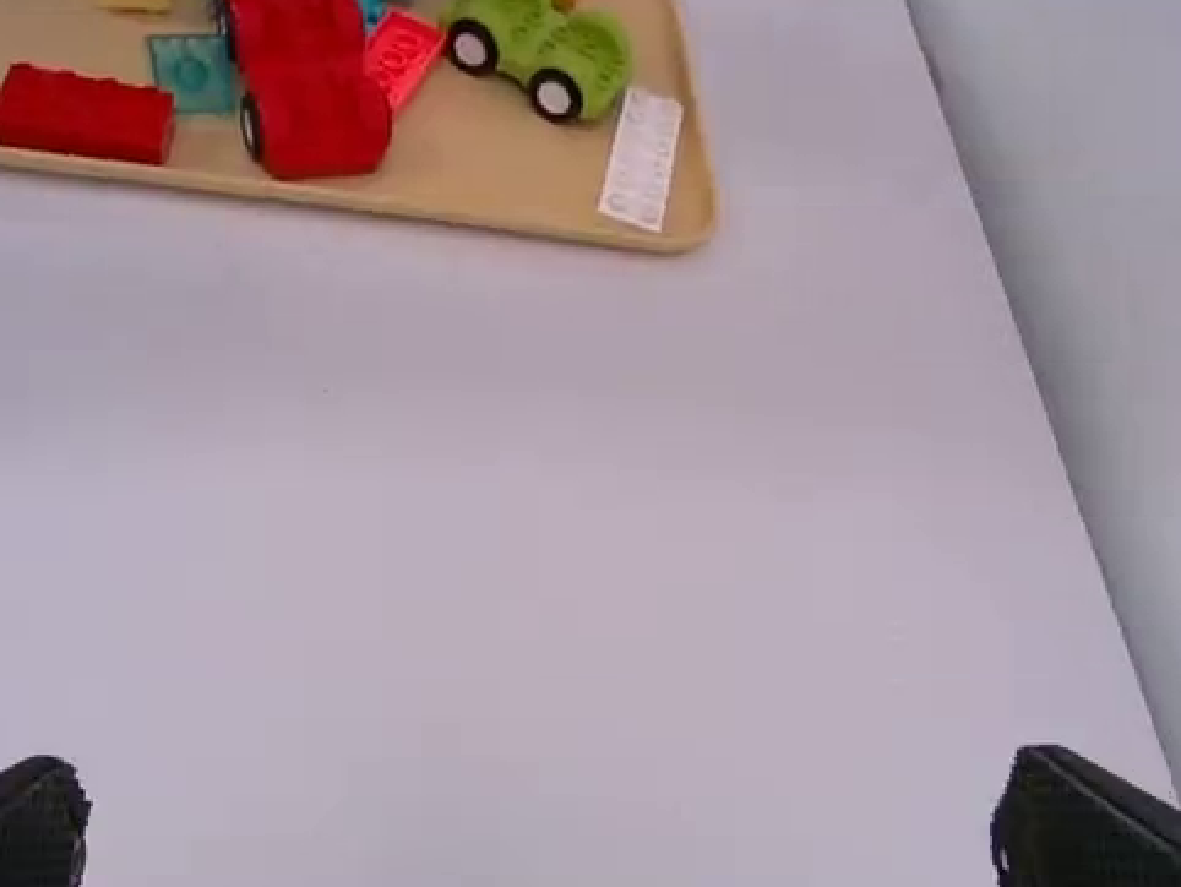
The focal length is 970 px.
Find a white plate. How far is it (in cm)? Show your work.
Position in the image: (643, 160)
Edge pixels: (612, 152), (671, 165)
Size in pixels = √((671 - 612)² + (165 - 152)²) = 60 px
Actual size ≈ 3.1 cm
Distance from the camera = focal length × actual size / size in pixels = 970 × 3.1 / 60 = 50.1 cm
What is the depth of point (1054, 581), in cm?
43.3
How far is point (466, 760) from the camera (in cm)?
32.4
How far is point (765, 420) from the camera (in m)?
0.43
